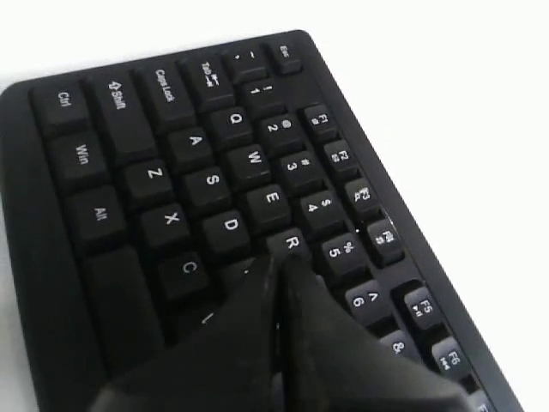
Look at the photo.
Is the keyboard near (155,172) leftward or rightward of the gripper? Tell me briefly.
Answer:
Pretty sure it's left.
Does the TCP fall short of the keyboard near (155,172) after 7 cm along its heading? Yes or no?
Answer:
no
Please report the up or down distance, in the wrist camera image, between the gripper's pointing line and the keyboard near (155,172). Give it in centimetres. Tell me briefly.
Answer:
Jog 2.4 cm up.
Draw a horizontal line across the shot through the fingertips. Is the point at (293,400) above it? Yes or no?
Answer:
No.
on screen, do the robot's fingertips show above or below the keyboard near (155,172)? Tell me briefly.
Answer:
In the photo, the robot's fingertips are below the keyboard near (155,172).
